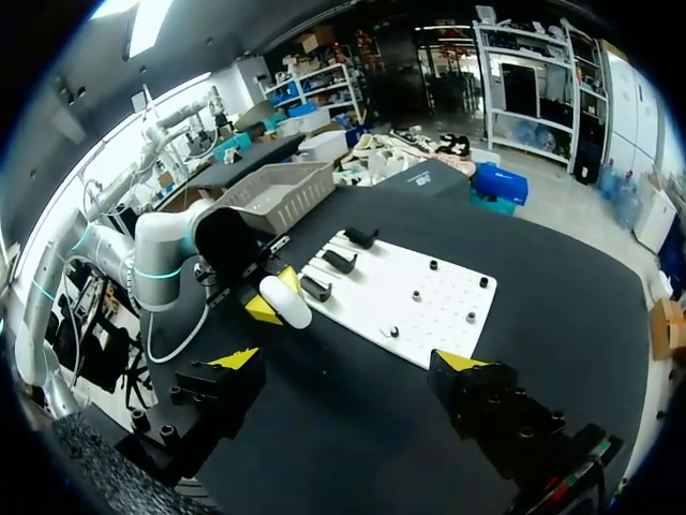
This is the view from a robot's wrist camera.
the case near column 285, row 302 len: 5.8 centimeters
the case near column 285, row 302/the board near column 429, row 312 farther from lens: the board
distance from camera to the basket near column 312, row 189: 52.8 centimeters
